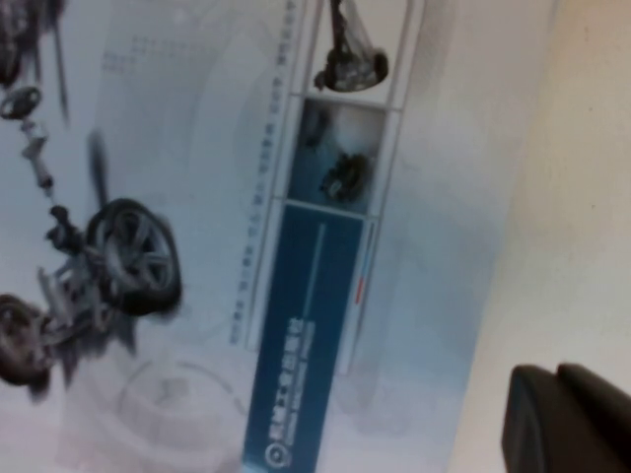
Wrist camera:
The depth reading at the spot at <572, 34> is 15.5 cm.
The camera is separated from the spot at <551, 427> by 9.0 cm.
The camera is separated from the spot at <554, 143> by 15.8 cm.
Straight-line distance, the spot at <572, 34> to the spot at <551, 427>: 10.8 cm.
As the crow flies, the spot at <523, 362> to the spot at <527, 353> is 0.3 cm.
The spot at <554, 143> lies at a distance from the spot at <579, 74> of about 1.8 cm.
